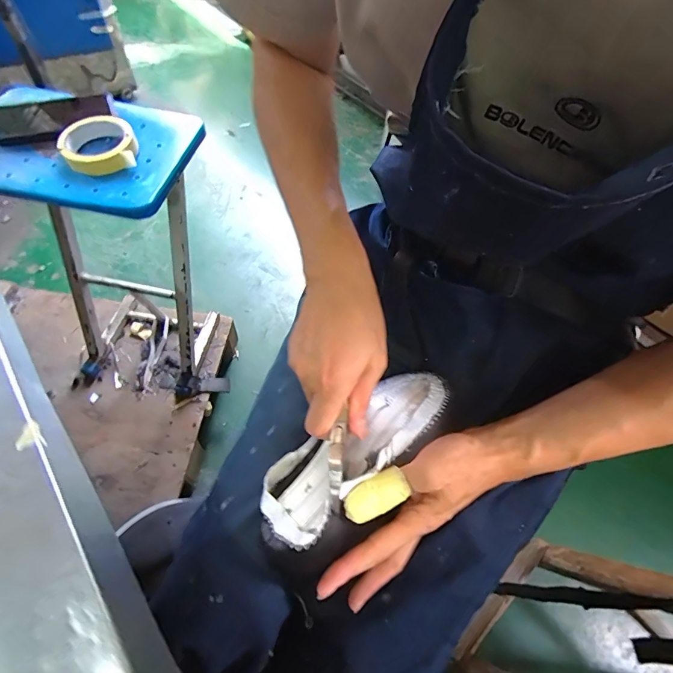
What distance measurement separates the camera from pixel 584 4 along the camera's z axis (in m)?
0.181

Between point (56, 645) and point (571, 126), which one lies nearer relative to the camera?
point (56, 645)

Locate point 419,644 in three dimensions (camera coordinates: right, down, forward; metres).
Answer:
(0.074, 0.275, 0.348)

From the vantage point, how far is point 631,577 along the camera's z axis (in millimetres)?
635

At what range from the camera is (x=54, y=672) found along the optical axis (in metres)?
0.198

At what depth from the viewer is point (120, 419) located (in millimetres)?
861

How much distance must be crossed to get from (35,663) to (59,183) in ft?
1.769

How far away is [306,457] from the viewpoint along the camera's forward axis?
0.361m

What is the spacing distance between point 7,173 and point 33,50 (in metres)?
1.243

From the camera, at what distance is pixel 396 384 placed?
399 millimetres

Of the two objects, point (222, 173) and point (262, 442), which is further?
point (222, 173)

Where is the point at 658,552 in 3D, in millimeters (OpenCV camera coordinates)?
(797, 535, 962)

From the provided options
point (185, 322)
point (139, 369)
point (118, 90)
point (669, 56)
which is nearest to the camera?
point (669, 56)

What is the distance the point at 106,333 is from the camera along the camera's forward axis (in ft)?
3.048

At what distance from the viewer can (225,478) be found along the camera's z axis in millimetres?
371

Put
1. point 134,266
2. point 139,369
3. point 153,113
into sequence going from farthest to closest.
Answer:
1. point 134,266
2. point 139,369
3. point 153,113

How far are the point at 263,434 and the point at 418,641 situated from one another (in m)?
0.230

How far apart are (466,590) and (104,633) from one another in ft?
0.956

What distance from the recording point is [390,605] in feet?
1.141

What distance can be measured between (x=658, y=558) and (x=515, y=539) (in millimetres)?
921

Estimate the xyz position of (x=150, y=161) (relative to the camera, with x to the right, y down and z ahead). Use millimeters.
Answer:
(-268, -251, 559)

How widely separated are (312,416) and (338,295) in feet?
0.336
